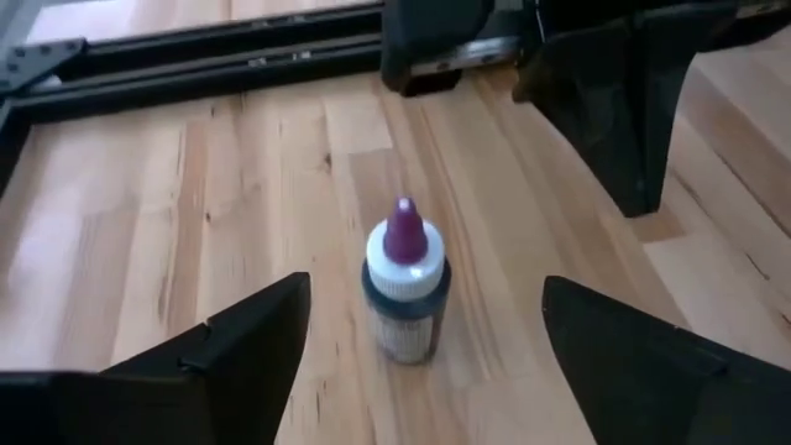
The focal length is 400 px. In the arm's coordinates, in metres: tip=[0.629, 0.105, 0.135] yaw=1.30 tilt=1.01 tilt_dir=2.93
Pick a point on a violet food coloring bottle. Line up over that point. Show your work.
Violet food coloring bottle: at (404, 297)
Going straight down, the gripper lands at: (439, 402)
Offset right in the picture ≈ -0.011 m
Offset up in the picture ≈ 0.014 m
Picture right, in the arm's axes = (cos(yaw), sin(yaw)) = (cos(1.30), sin(1.30)) = (0.267, 0.964)
Picture up, in the arm's axes = (-sin(yaw), cos(yaw)) = (-0.964, 0.267)
Move = offset right × picture right + offset up × picture up = -0.011 × (0.267, 0.964) + 0.014 × (-0.964, 0.267) = (-0.016, -0.007) m
Goal = tip + move = (0.629, 0.105) + (-0.016, -0.007) = (0.613, 0.098) m
Distance to move = √((-0.016)² + (-0.007)²) = 0.017 m
Lined up before moving (within 0.02 m)? 0.017 < 0.02, so yes
